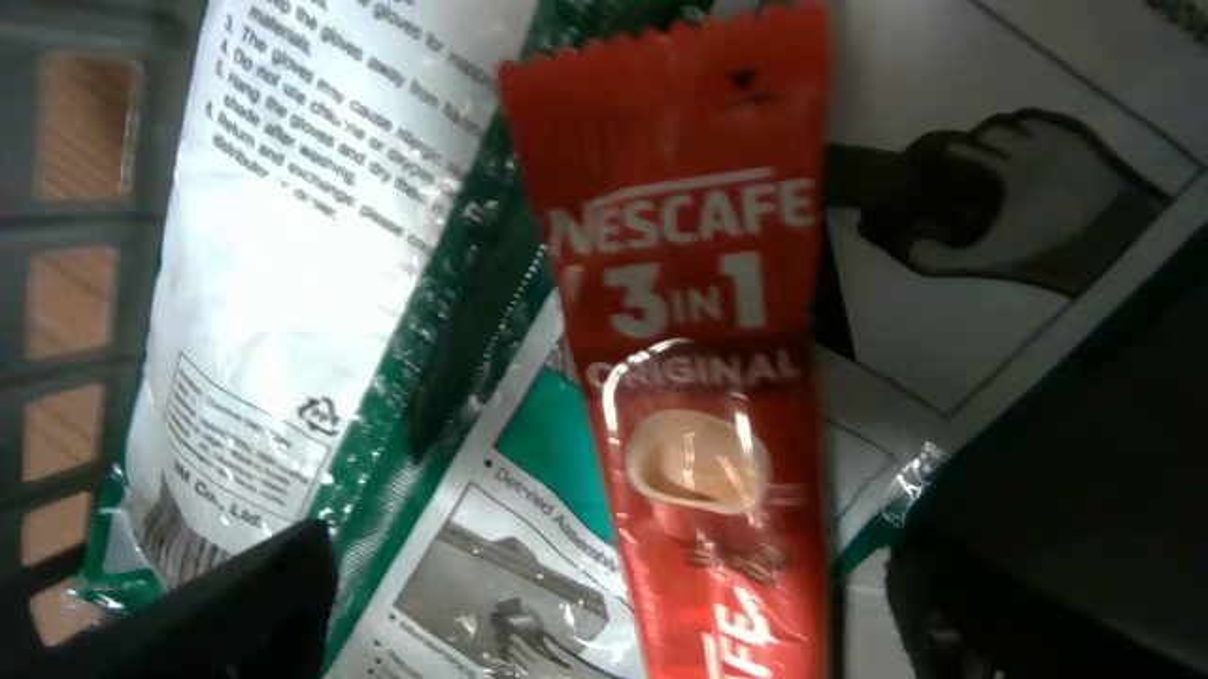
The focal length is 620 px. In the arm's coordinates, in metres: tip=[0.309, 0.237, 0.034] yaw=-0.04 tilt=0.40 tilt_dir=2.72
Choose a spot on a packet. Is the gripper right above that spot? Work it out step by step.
Packet: pixel (665, 121)
Going straight down, the gripper lands at: (611, 541)
Error right in the image ≈ 0.007 m
Error up in the image ≈ 0.064 m
Image right, in the arm's axes = (cos(yaw), sin(yaw)) = (cos(-0.04), sin(-0.04)) = (0.999, -0.040)
Image up, in the arm's axes = (-sin(yaw), cos(yaw)) = (0.040, 0.999)
Move = error right * image right + error up * image up = 0.007 * (0.999, -0.040) + 0.064 * (0.040, 0.999) = (0.010, 0.064) m
Goal = tip + move = (0.309, 0.237) + (0.010, 0.064) = (0.319, 0.301) m
Length of the move = sqrt(0.010^2 + 0.064^2) = 0.065 m
Lined up (within 0.02 m)? 0.065 >= 0.02, so no
